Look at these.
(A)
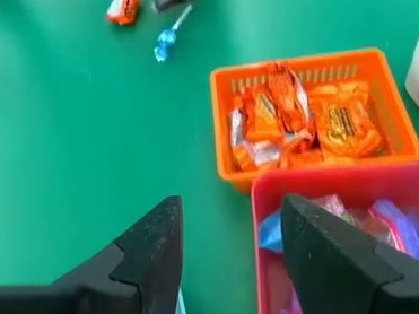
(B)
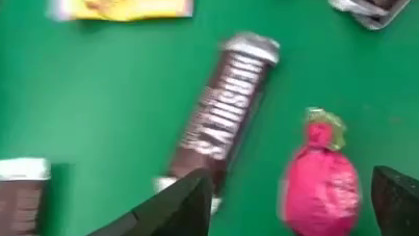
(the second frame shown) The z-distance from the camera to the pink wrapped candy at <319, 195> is 122 mm.
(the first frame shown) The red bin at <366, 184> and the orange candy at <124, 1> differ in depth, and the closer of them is the red bin.
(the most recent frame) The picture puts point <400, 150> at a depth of 136 mm.
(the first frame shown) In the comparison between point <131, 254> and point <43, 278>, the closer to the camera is point <131, 254>.
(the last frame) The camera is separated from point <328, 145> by 131 mm.
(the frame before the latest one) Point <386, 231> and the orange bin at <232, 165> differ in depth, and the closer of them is point <386, 231>.
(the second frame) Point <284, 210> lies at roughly 131 mm from the camera.
